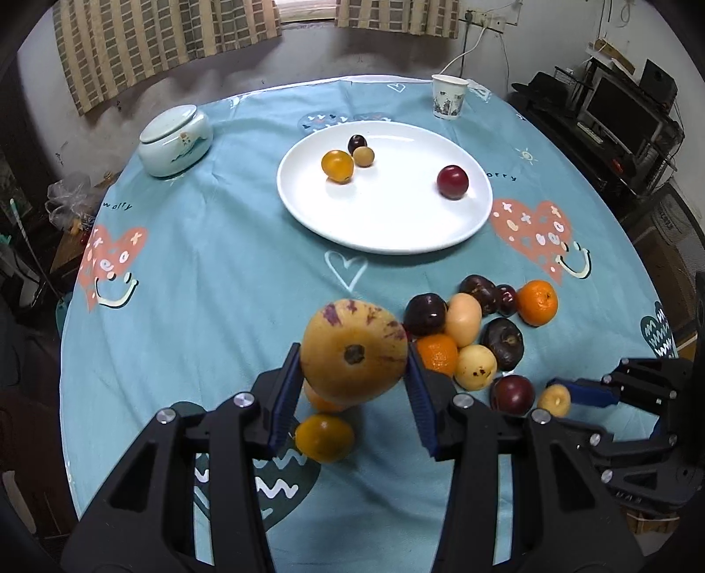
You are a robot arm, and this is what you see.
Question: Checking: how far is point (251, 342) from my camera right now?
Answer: 22.0 centimetres

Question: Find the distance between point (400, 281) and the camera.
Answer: 25.2 centimetres

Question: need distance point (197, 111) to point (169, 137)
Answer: 7.9 centimetres

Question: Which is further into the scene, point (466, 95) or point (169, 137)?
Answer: point (466, 95)

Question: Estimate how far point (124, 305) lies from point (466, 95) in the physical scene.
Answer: 76.3 centimetres

